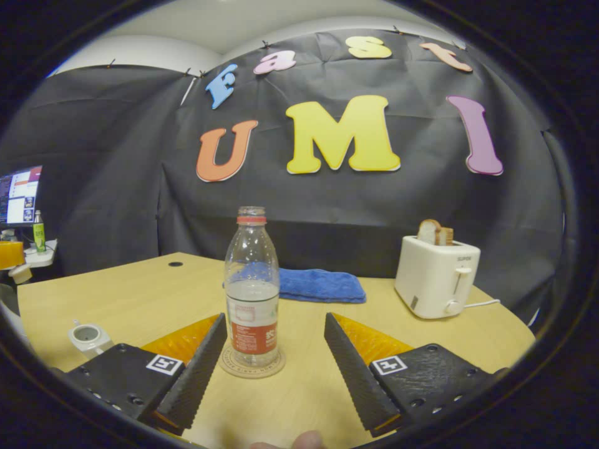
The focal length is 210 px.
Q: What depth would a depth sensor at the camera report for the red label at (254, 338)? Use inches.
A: 6.9 in.
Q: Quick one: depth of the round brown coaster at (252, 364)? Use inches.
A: 7.2 in.
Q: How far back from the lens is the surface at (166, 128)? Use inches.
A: 33.6 in.
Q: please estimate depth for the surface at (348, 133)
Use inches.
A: 22.5 in.
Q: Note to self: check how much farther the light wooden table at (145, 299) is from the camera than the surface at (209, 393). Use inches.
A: 7.4 in.
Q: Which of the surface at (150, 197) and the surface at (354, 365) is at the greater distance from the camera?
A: The surface at (150, 197).
